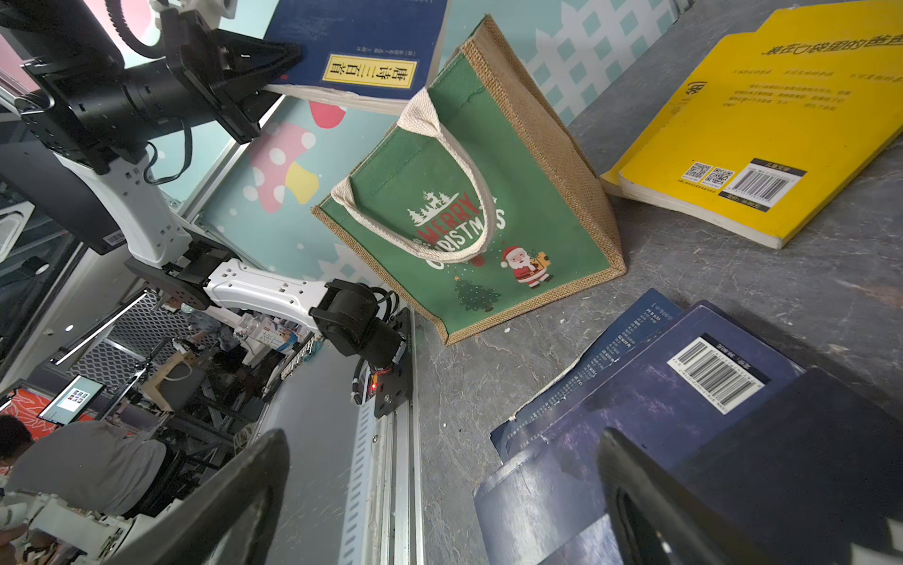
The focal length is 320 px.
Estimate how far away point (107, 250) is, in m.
0.636
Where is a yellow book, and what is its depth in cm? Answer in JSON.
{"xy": [782, 130], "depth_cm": 25.4}
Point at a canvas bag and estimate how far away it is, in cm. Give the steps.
Pixel: (421, 220)
Edges: (401, 115), (579, 290)
Size in pixels = sqrt((579 - 401)^2 + (290 - 115)^2) = 250 px
Real size: about 24.5 cm
Distance from the camera = focal length * real size / size in pixels = 320 * 24.5 / 250 = 31.4 cm
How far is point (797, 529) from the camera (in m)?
0.128
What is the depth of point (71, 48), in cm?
27.2
